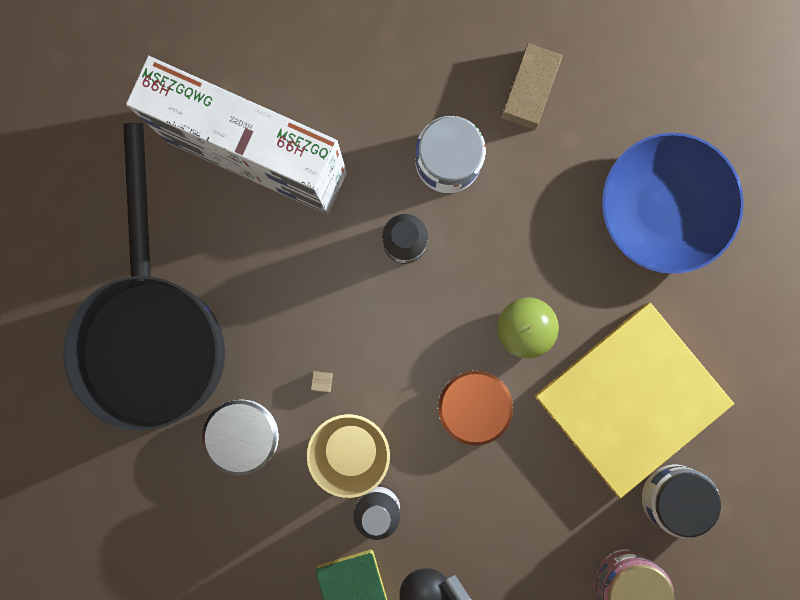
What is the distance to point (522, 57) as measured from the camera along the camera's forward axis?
1.819m

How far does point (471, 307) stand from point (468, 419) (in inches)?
5.22

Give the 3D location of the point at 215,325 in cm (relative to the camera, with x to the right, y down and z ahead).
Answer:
(-20.6, 2.8, 177.4)

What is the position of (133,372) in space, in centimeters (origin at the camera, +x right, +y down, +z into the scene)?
(-30.7, 8.4, 183.1)

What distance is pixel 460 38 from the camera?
72.78 inches

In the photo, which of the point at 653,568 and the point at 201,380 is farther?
the point at 201,380

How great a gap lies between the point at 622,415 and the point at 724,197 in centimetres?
27.6

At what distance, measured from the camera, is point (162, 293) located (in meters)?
1.834

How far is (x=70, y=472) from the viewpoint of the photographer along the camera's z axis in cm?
183.2

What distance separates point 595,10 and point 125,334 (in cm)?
66.2

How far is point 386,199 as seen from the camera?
72.53 inches

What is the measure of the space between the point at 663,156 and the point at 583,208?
4.28 inches

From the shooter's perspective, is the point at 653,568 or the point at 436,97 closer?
the point at 653,568

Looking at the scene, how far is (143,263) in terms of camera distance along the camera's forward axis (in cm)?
174.4

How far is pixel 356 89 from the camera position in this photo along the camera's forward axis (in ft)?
6.058

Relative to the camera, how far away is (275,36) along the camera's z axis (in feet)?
6.065
